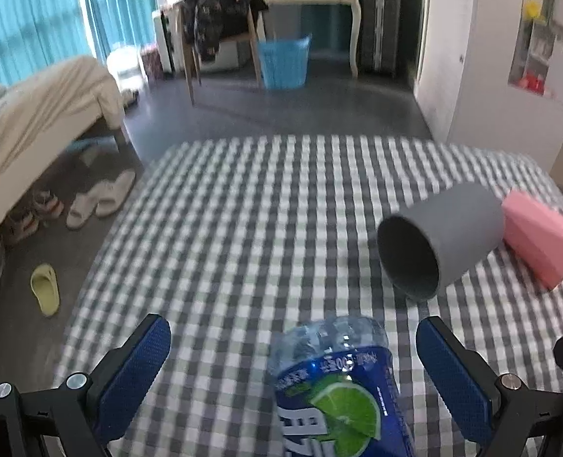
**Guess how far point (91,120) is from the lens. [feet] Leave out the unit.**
4.0

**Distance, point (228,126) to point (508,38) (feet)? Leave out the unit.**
4.6

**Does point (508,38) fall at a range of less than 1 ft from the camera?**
no

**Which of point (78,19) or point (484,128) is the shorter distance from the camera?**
point (484,128)

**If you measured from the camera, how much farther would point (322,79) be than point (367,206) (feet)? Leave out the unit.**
5.5

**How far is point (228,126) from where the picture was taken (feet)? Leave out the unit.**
5.1

